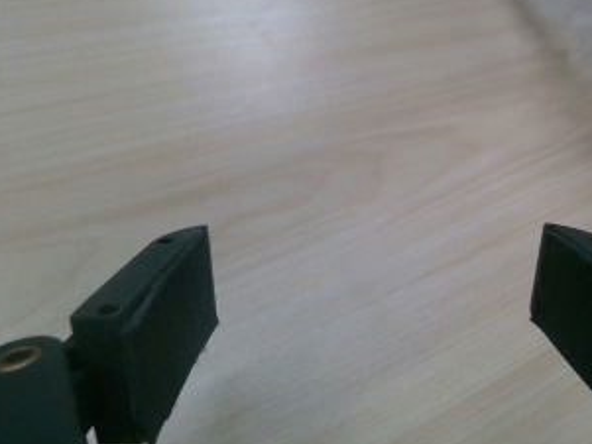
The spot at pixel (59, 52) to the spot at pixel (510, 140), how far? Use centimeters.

About 23.2 cm

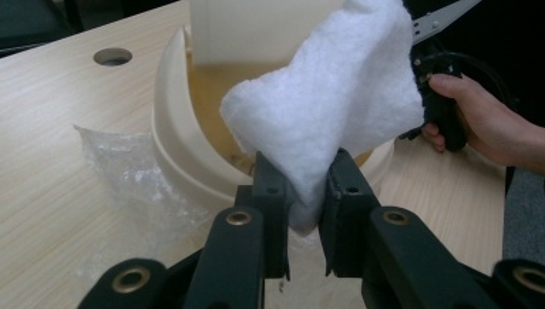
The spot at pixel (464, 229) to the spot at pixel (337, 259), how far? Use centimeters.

About 29.1 cm

